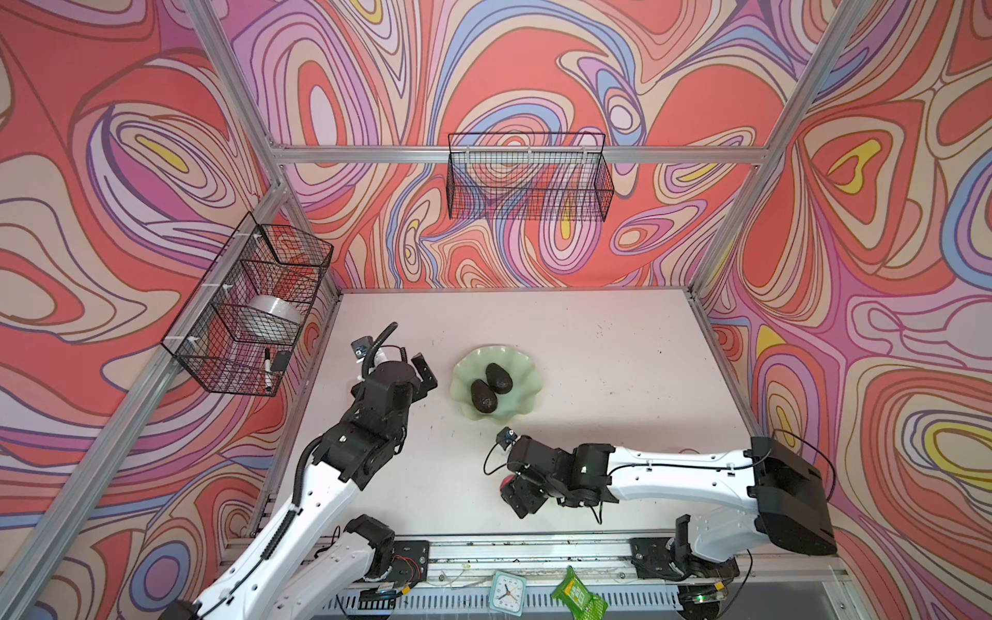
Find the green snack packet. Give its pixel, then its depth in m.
(570, 586), 0.711 m
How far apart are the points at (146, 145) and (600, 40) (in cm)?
84.4
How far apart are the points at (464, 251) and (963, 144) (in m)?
0.995
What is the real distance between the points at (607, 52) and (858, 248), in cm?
62.4
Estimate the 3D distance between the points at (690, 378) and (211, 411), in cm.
112.4
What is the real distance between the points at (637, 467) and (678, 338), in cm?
70.4
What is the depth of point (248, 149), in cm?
85.5
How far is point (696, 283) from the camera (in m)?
1.256
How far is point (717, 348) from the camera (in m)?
1.157
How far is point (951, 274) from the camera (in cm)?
56.0
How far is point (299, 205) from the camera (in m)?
1.017
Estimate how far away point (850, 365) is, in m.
0.723
